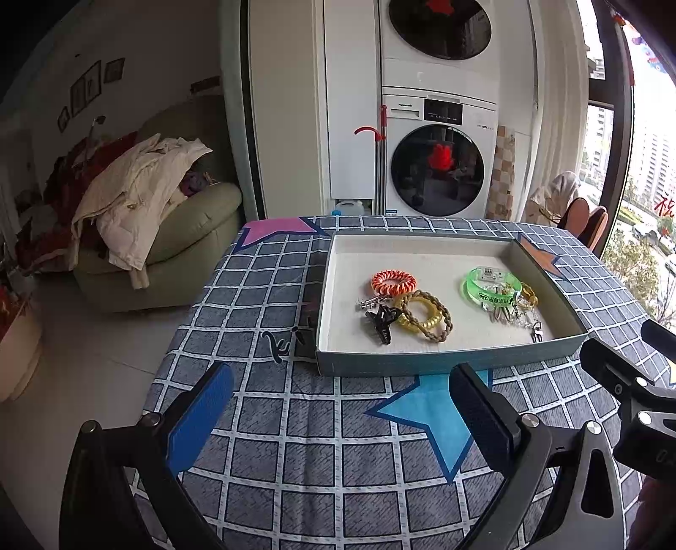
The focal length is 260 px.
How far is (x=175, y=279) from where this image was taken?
0.852 meters

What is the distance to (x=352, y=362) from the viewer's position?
0.662 feet

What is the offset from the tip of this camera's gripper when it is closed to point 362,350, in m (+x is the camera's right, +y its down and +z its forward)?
(0.020, 0.022, 0.107)

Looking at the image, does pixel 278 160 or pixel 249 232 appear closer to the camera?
pixel 249 232

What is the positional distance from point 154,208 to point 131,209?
0.329 feet

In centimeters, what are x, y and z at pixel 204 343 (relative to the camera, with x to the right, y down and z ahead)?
(-14.8, 5.8, 25.2)

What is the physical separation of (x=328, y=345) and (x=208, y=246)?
2.546 ft

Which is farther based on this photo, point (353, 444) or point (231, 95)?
point (231, 95)

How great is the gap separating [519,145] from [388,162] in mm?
834

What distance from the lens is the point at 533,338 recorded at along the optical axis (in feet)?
0.755

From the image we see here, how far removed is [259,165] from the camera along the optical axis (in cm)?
94.8

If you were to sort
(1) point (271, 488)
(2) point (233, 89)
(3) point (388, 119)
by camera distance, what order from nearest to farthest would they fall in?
(1) point (271, 488) → (2) point (233, 89) → (3) point (388, 119)

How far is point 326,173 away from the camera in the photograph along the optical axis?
113.9 cm

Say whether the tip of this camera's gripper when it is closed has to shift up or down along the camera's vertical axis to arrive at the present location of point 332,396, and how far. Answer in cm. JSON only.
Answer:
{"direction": "down", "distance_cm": 5.3}

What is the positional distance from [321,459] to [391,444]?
0.172ft

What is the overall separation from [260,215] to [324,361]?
1.041 metres

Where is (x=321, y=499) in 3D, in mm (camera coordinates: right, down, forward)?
(-13, 142, 135)

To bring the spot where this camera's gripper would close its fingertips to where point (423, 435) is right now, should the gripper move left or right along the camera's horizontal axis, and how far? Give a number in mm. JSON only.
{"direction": "right", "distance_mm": 63}

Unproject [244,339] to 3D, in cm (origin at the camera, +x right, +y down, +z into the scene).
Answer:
(-10.1, 5.2, 25.7)

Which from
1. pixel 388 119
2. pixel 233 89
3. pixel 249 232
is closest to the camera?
pixel 249 232

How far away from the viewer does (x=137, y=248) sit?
0.695m

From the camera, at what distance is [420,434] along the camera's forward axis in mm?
171

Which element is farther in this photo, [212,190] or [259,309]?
[212,190]

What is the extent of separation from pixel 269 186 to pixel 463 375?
1.084 metres

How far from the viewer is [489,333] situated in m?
0.242

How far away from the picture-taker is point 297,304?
0.295 metres

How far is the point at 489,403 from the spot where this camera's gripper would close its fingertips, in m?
0.077
